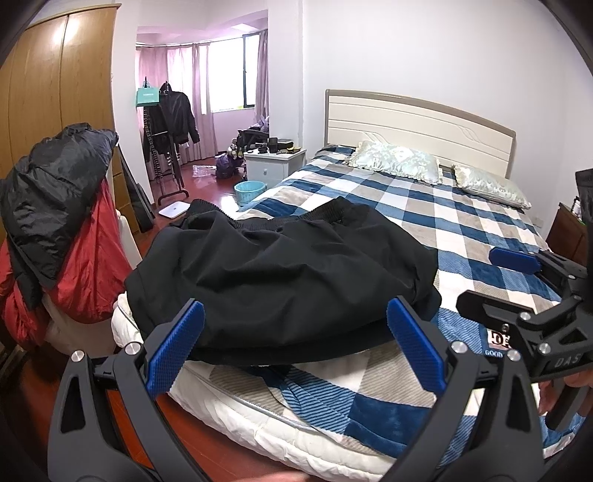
the black jacket at <282, 274> range from camera (feet) = 1
real distance the bed at <463, 223> to the black jacket at <282, 274> (feet) = 3
the spot at <285, 126> distance from viewpoint (feet) = 7
depth reading for the bed at <463, 223> (feet) = 3
farther from camera (the spot at <427, 106> vs the spot at <248, 228>) = spot at <427, 106>
viewer distance to the spot at <432, 66> (feet) = 4
the spot at <371, 394> z-depth (feet) = 1
